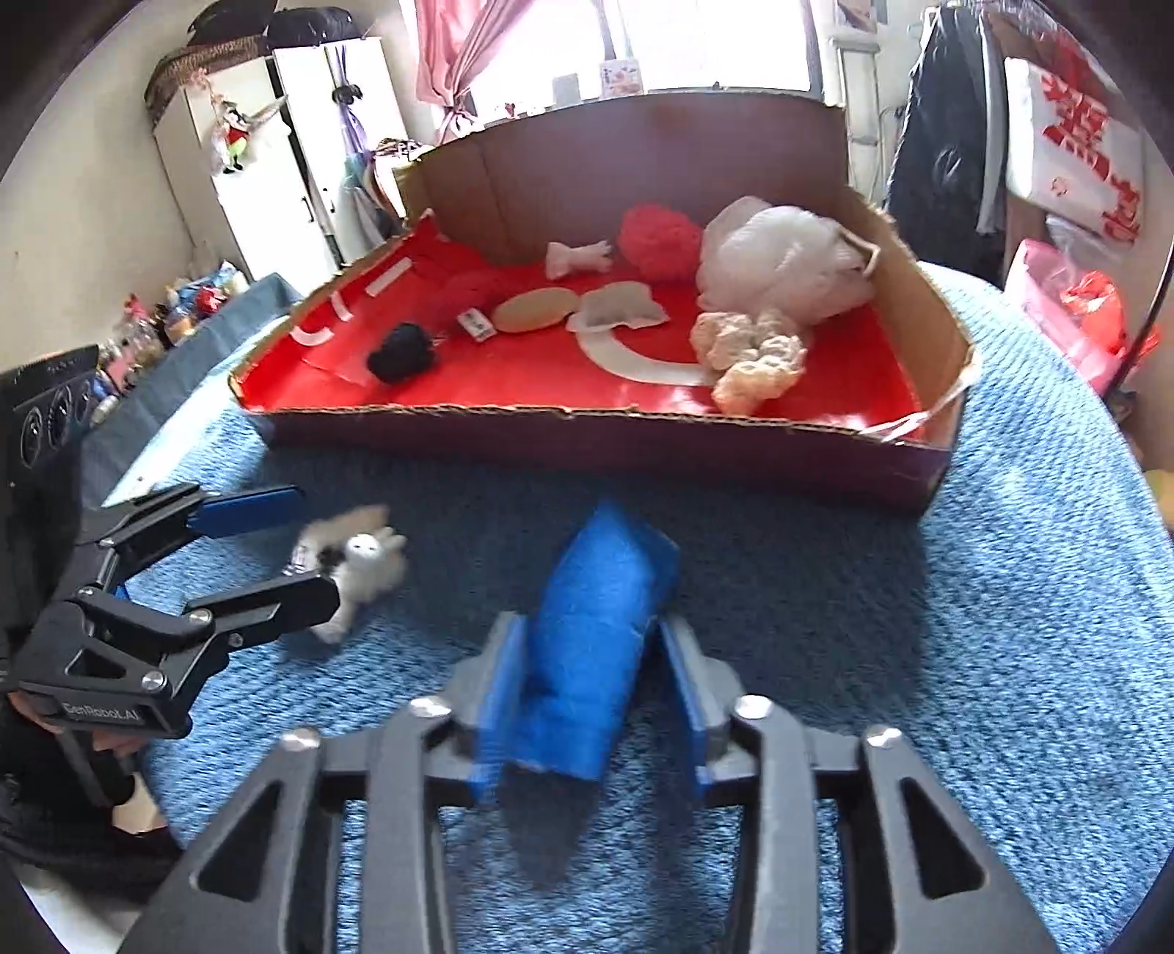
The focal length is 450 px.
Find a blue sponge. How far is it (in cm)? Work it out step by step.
Location: (613, 577)
Edges: (533, 620), (640, 661)
Size in the image = sqrt((640 - 533)**2 + (661 - 620)**2) = 115 px
Actual size ~ 3.0 cm
Distance from the camera = focal length * actual size / size in the image = 450 * 3.0 / 115 = 11.7 cm
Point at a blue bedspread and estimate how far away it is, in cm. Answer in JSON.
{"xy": [919, 637], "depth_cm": 10.6}
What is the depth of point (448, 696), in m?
0.08
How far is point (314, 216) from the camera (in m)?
1.22
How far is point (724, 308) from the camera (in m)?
0.21
